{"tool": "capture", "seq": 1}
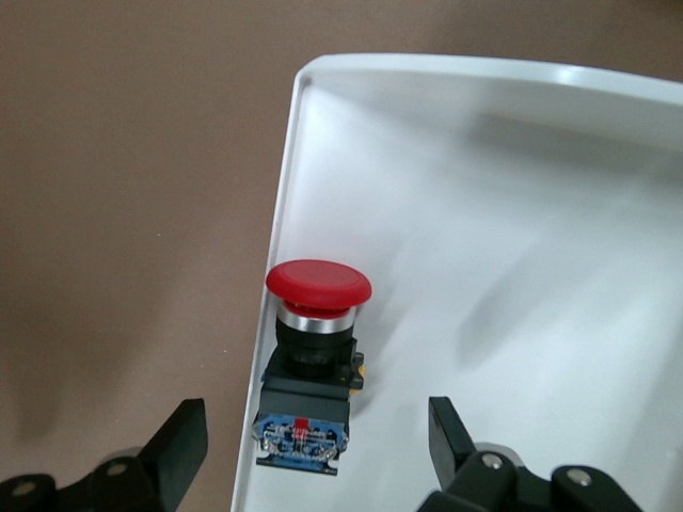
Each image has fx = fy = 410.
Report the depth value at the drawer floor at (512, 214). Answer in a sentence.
I'd estimate 16.6 cm.
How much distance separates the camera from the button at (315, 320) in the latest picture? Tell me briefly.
Approximately 14.0 cm.
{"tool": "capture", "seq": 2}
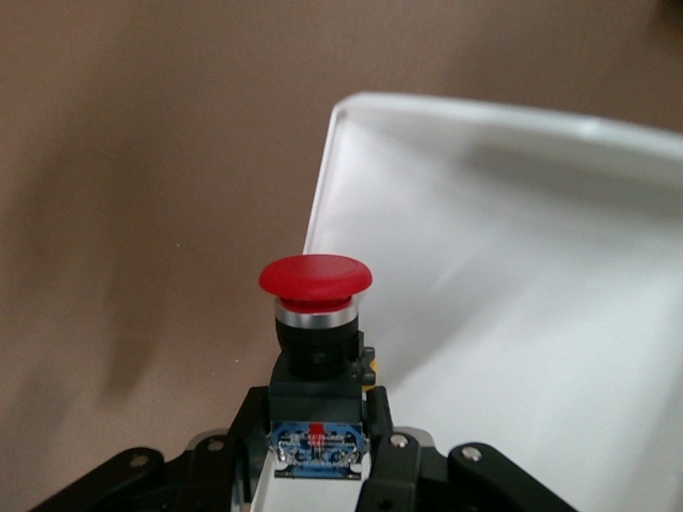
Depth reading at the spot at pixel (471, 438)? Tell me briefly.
29.1 cm.
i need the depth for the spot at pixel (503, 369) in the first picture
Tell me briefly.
18.8 cm or so.
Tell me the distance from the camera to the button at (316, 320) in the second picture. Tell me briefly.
Estimated at 13.4 cm.
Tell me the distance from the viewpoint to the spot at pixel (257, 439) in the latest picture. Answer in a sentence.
It's 13.4 cm away.
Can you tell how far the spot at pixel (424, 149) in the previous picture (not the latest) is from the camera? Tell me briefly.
15.4 cm from the camera.
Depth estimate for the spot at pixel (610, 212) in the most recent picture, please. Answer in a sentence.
It's about 25.6 cm away.
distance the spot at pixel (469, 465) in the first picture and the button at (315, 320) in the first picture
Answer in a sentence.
I get 6.3 cm.
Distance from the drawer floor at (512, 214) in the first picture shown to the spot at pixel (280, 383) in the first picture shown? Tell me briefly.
Somewhere around 11.2 cm.
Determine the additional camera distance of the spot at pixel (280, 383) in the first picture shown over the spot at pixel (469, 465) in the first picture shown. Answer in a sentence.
The gap is 4.4 cm.
